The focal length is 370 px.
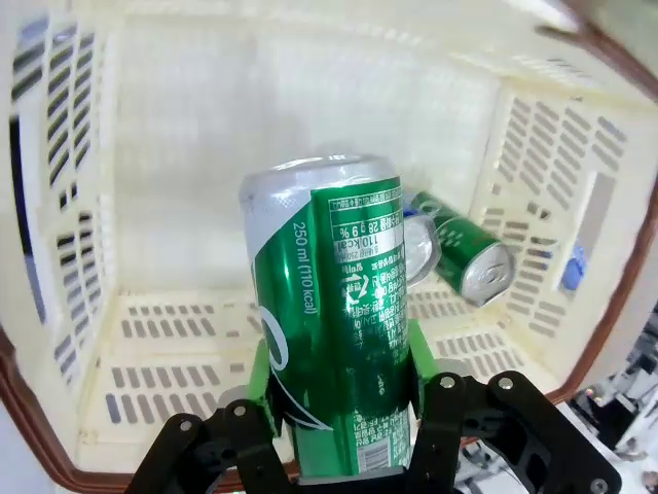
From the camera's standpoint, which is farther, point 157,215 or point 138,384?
point 157,215

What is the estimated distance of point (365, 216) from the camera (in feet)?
0.347

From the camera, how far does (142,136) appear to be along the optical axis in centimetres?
26.1

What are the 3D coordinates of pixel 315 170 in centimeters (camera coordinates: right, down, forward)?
(-0.4, -2.4, 10.4)

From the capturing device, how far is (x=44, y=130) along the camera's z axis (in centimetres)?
13.7

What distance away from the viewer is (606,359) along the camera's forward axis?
73.7 cm

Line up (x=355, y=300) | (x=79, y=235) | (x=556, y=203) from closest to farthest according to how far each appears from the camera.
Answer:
(x=355, y=300) < (x=79, y=235) < (x=556, y=203)

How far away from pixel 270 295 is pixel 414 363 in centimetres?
5.6

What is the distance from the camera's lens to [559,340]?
26.9 centimetres

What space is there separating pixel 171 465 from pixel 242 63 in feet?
0.889

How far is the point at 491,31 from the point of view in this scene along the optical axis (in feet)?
0.522

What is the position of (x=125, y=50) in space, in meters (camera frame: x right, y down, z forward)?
(-0.155, -0.154, 0.225)

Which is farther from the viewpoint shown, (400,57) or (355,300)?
(400,57)

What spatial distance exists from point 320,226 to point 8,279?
12.8 centimetres

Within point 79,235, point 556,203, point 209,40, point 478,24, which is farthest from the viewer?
point 556,203

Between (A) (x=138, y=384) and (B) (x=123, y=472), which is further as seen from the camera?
(A) (x=138, y=384)

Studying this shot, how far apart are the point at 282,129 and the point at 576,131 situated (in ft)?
0.816

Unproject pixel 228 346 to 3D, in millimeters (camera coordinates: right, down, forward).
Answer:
(-77, 71, 272)

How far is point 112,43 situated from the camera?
0.686 ft

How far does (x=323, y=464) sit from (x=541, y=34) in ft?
0.678

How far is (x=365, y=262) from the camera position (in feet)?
0.355

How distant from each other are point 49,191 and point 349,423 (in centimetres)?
18.2

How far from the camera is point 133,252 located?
0.300 metres
